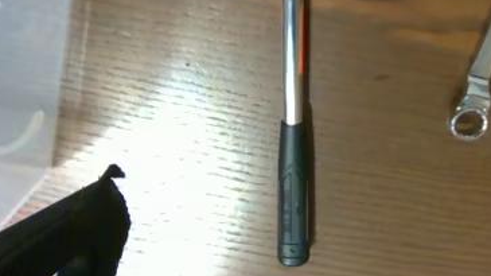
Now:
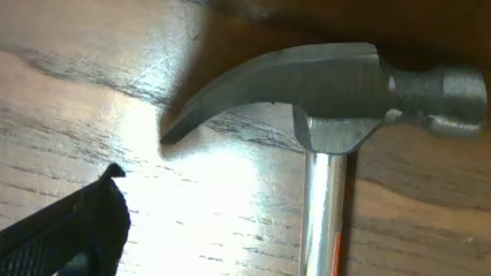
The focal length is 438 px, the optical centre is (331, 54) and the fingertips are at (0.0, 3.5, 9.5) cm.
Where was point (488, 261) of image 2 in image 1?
[389, 32]
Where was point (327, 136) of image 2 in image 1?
out of view
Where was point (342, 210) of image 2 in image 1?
out of view
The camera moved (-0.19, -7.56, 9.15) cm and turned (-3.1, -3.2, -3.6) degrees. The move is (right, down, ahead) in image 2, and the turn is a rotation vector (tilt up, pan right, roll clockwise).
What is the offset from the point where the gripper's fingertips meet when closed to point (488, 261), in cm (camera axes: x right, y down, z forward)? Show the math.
Match in image 1: (389, 32)
Lens distortion: small
Without the rotation = (389, 32) rotated by (3.1, 3.2, 3.6) degrees = (416, 12)
Disparity in y = 12 - 261 = -249 px
Pixels from centre = 12 - 54 = -42 px
Depth = (focal length * move down - pixels from centre * move ahead) / disparity = (438 * (-7.56) - (-42) * 9.15) / (-249) = (-3311.28 - (-384.3)) / (-249) = -2926.98 / (-249) = 11.8 cm
Right of the camera = (x - centre x) * depth / focal length = (488 - 331) * 11.8 / 438 = 4.2 cm
Down from the camera = (y - centre y) * depth / focal length = (261 - 54) * 11.8 / 438 = 5.6 cm
From the fingertips = (right, down, depth) - fingertips = (4.2, 5.6, 11.8) - (0.0, 3.5, 9.5) = (4.2, 2.1, 2.3) cm
Between the fingers? no
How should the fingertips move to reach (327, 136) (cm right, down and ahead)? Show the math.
Match in image 1: out of view, so can't triangulate
Depth ≈ 9.1 cm
Right of the camera = (x - centre x) * depth / focal length = (327 - 331) * 9.1 / 438 = -0.1 cm
Down from the camera = (y - centre y) * depth / focal length = (136 - 54) * 9.1 / 438 = 1.7 cm
From the fingertips = (right, down, depth) - fingertips = (-0.1, 1.7, 9.1) - (0.0, 3.5, 9.5) = (-0.1, -1.8, -0.4) cm
Between the fingers? no
